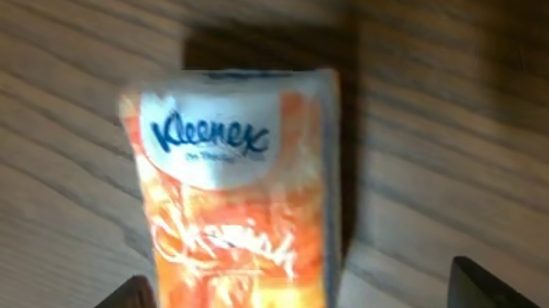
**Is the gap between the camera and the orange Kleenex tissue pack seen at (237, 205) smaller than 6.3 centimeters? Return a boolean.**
false

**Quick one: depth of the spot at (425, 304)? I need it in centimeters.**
15.0

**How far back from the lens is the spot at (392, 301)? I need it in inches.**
6.0

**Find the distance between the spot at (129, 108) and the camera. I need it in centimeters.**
11.0

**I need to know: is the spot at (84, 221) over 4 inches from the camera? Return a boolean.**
true

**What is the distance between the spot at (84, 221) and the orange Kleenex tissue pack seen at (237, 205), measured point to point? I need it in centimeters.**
8.6

